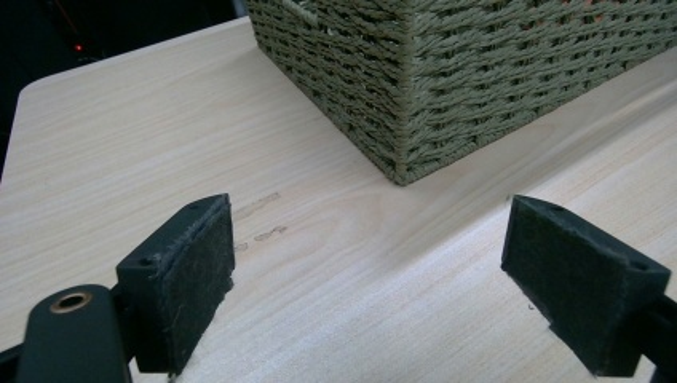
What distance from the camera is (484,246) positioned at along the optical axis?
180 millimetres

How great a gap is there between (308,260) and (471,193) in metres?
0.103

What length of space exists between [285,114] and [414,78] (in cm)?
13.9

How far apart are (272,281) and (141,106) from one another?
0.769ft

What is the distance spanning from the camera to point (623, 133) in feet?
0.740

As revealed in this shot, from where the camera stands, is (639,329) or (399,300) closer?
(639,329)

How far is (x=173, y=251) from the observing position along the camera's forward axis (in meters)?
0.069

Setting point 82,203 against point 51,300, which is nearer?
point 51,300

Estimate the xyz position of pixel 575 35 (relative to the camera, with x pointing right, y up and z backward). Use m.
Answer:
(0.145, 0.096, -0.210)

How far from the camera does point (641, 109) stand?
24.0 centimetres

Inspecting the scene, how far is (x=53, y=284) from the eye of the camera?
0.628ft

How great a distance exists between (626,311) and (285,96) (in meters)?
0.275

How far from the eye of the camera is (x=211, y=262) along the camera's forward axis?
84 millimetres

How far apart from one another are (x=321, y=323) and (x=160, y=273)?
111 millimetres

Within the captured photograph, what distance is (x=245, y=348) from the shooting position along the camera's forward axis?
157mm

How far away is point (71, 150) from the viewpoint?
10.94 inches

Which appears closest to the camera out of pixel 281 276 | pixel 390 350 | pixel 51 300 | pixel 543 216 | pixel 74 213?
pixel 51 300

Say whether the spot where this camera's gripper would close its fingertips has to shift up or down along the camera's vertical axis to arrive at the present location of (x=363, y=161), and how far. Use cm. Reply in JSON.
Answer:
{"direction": "up", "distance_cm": 2.7}

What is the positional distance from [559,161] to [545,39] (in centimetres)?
7.4

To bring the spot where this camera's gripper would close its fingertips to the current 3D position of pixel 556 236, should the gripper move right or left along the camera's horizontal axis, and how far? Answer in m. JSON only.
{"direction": "right", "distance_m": 0.040}

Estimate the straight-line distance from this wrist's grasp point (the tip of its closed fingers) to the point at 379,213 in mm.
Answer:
90

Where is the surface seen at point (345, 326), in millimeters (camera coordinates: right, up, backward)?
(3, -62, -160)

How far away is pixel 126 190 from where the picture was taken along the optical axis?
0.238 metres

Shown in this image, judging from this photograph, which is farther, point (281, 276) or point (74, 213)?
point (74, 213)

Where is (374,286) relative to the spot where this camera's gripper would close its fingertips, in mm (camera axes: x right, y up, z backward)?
(8, -39, -58)

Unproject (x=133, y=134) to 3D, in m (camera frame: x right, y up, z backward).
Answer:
(-0.169, 0.047, -0.284)

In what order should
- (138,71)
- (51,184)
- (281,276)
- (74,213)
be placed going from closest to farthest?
(281,276)
(74,213)
(51,184)
(138,71)
